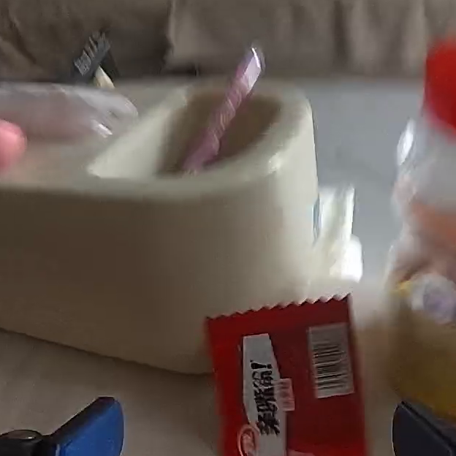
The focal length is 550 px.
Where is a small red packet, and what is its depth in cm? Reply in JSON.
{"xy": [286, 362], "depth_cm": 23.6}
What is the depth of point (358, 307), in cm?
28.8
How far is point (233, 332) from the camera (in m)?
0.236
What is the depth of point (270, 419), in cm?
23.3
